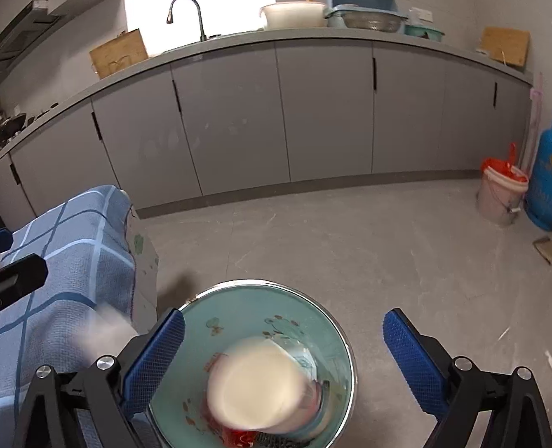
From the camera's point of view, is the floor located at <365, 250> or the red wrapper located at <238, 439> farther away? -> The floor is the more distant one.
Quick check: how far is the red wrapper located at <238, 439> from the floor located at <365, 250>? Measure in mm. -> About 767 mm, straight-line.
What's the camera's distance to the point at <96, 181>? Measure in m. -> 1.065 m.
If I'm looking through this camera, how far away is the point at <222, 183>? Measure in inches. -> Around 45.6 in.
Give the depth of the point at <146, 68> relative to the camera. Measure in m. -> 0.795 m from the camera.
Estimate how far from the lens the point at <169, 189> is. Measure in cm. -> Somewhere near 114.8 cm.
